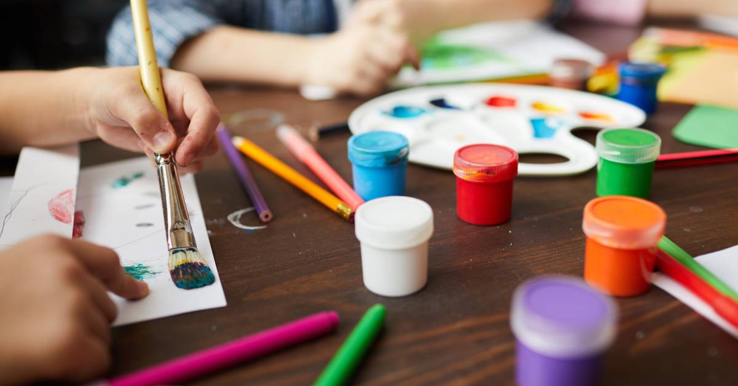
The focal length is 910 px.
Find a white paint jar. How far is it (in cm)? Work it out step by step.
Position in the image: (394, 243)
Edges: (394, 195), (395, 295)
Size in the image = √((395 - 394)² + (295 - 195)²) = 100 px
Real size ≈ 4.3 cm
Distance from the camera = focal length · real size / size in the image = 910 · 4.3 / 100 = 39.1 cm
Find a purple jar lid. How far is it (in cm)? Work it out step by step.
Position in the image: (563, 316)
Edges: (512, 306), (616, 327)
Size in the image = √((616 - 512)² + (327 - 306)²) = 106 px
Real size ≈ 3.8 cm
Distance from the camera = focal length · real size / size in the image = 910 · 3.8 / 106 = 32.6 cm
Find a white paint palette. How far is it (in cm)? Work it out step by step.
Position in the image: (497, 121)
Edges: (348, 118), (638, 125)
Size in the image = √((638 - 348)² + (125 - 118)²) = 290 px
Real size ≈ 17.9 cm
Distance from the camera = focal length · real size / size in the image = 910 · 17.9 / 290 = 56.2 cm
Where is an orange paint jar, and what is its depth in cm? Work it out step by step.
Position in the image: (621, 243)
Edges: (616, 295), (626, 196)
Size in the image = √((626 - 616)² + (295 - 196)²) = 100 px
Real size ≈ 4.2 cm
Distance from the camera = focal length · real size / size in the image = 910 · 4.2 / 100 = 38.2 cm
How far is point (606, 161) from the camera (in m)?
0.46
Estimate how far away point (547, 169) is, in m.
0.49
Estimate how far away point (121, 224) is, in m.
0.46
